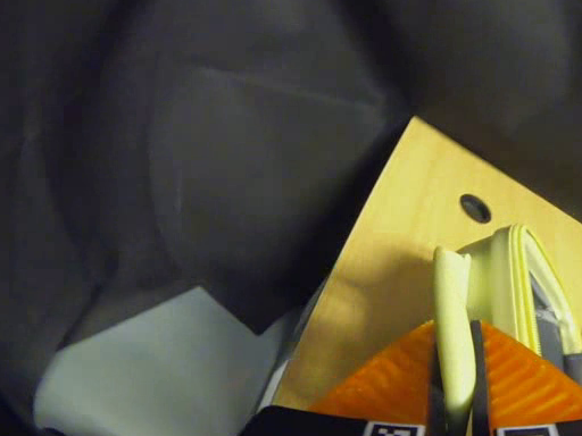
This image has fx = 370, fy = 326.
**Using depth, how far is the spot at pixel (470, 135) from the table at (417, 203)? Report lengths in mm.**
200 mm

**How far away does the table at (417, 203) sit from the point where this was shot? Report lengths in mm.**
468 mm

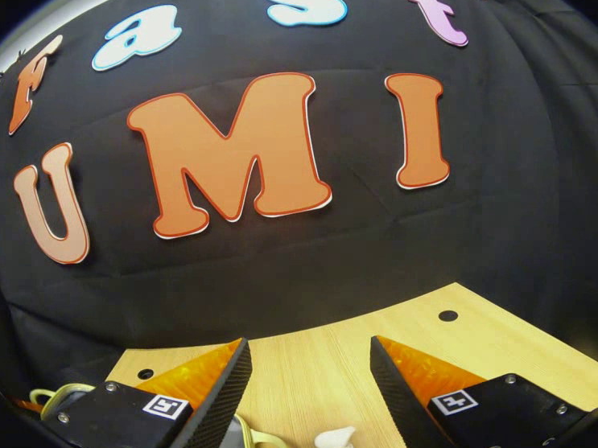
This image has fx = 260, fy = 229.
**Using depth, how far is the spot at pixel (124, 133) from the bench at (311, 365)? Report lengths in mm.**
666 mm

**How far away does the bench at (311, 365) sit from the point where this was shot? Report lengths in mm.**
494 mm

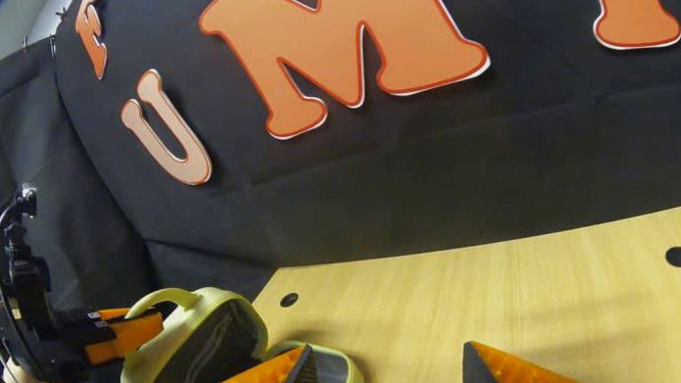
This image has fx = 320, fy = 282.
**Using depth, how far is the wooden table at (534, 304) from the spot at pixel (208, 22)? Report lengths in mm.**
730 mm

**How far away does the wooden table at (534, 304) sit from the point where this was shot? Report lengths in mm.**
396 mm

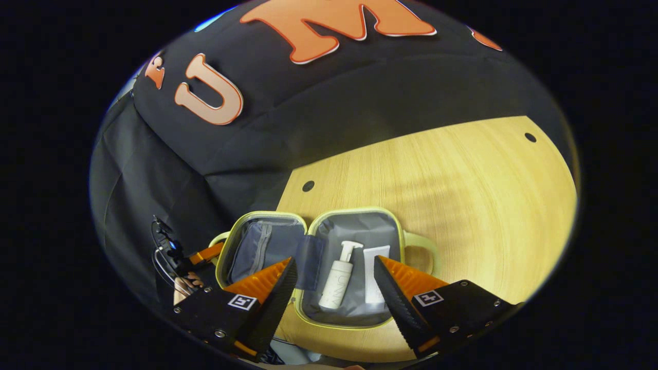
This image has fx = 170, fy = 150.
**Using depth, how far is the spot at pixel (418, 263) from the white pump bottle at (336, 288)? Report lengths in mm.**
165 mm

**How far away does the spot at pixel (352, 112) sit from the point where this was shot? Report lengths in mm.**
405 mm

